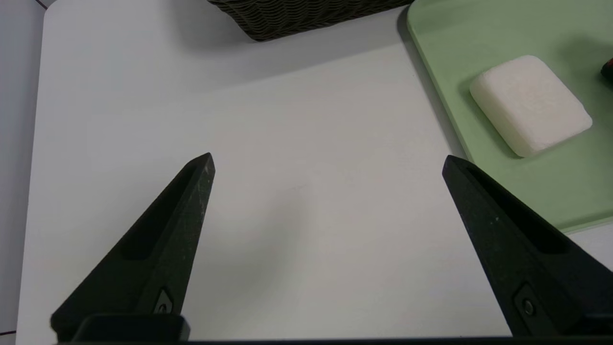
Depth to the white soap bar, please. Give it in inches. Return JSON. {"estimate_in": 10.2}
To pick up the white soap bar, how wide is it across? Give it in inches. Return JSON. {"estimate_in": 2.6}
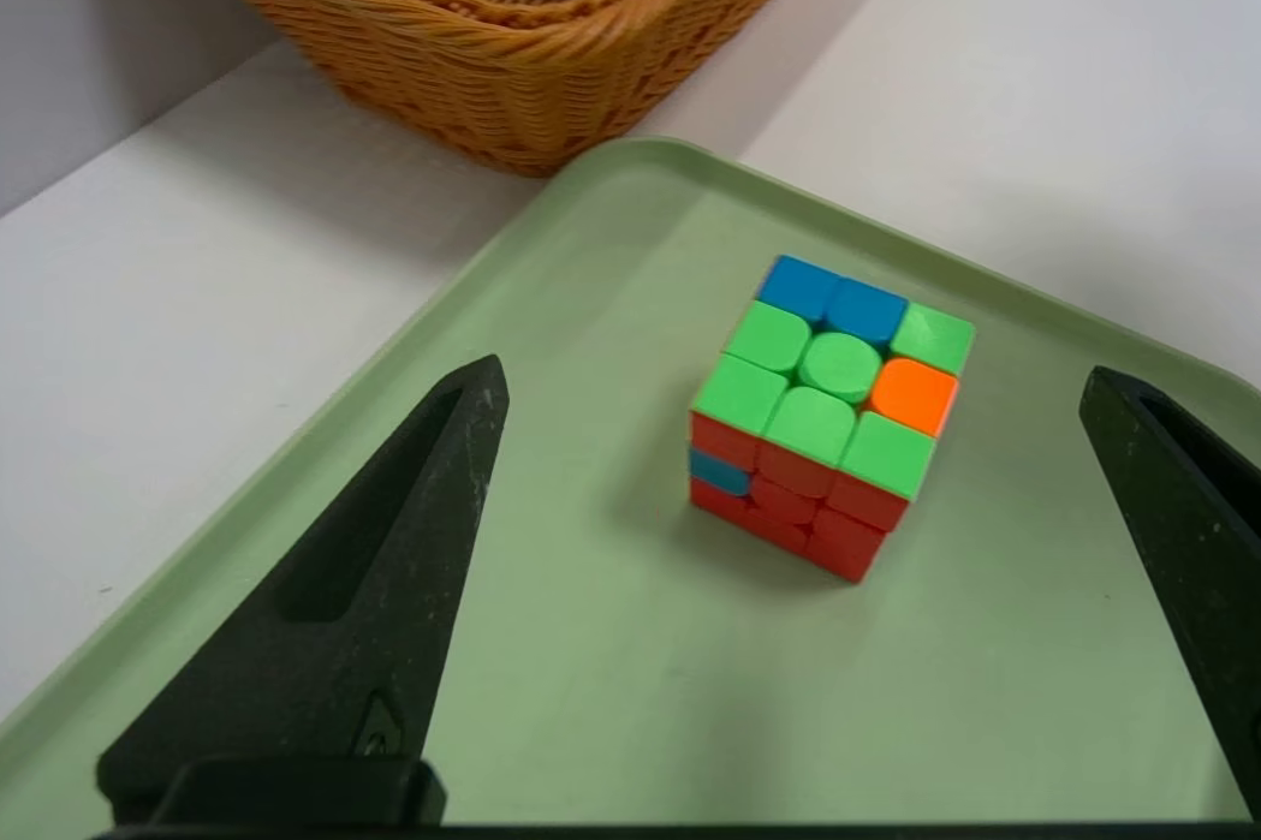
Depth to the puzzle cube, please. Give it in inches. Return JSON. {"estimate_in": 7.1}
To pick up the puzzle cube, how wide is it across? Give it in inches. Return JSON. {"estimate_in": 2.1}
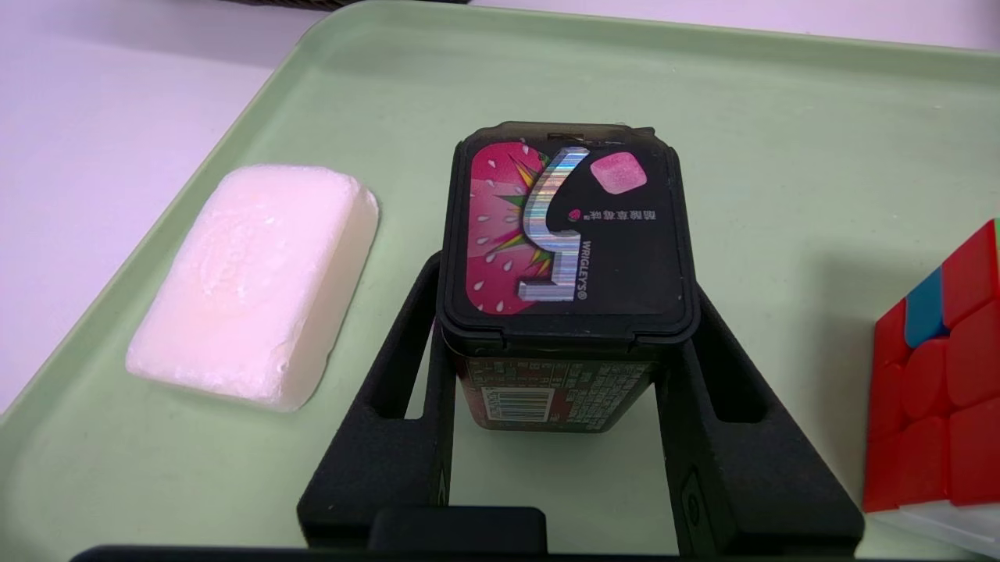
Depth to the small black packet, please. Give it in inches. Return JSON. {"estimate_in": 3.8}
